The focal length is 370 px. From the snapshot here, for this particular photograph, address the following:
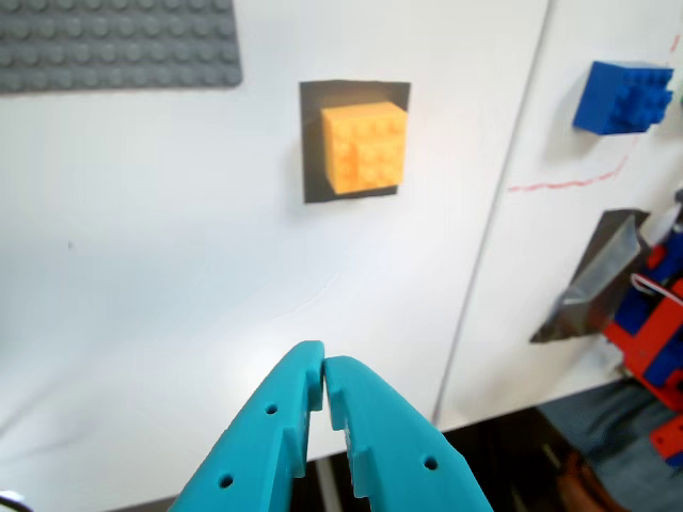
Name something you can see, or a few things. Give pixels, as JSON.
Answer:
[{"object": "orange brick", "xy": [365, 147]}]

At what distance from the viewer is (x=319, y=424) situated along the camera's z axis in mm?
318
